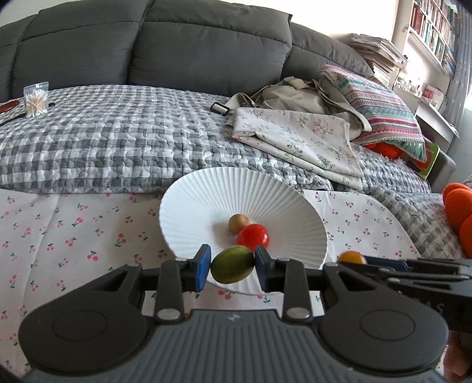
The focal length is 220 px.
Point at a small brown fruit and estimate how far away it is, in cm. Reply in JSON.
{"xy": [239, 222], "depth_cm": 27.9}
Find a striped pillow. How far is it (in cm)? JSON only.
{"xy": [380, 108], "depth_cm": 52.7}
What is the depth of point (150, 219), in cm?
27.9
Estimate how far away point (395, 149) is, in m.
0.60
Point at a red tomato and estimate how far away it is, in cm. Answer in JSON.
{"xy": [252, 237], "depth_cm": 25.9}
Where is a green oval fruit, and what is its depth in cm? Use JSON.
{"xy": [232, 265], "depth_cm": 13.7}
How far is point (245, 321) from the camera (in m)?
0.06
